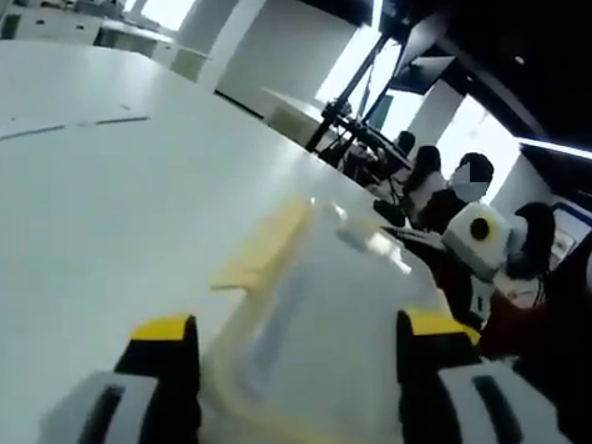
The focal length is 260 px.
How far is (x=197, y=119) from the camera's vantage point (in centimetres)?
47.6

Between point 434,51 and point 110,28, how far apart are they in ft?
15.424

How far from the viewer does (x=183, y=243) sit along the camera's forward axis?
0.673 ft

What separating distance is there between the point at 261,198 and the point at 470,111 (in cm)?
540.9

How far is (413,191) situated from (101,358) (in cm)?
197.5

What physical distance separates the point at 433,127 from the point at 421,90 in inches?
149.21

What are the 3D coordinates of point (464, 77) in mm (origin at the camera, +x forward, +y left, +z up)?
(3510, -3111, 2521)

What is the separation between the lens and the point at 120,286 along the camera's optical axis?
139 mm

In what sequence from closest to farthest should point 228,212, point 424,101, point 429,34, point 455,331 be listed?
point 455,331 → point 228,212 → point 429,34 → point 424,101

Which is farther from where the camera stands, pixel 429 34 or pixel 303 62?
pixel 303 62

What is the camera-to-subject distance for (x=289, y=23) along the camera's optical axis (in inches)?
157.46

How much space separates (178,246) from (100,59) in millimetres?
705

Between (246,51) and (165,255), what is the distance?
5401 millimetres

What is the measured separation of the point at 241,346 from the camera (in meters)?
0.158

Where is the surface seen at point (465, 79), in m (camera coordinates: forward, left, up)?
(3.551, -3.172, 2.528)

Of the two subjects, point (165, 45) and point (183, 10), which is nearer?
point (165, 45)

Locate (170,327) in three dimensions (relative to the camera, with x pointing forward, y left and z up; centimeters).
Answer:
(8.8, 4.9, -4.2)

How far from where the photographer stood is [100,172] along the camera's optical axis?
201 millimetres

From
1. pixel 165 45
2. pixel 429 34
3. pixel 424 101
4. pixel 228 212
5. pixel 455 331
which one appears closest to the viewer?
pixel 455 331

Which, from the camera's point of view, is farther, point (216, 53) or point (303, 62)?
point (303, 62)

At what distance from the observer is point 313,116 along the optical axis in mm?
2097

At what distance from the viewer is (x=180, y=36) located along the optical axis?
3.332 metres

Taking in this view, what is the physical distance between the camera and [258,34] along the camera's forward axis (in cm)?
415.7
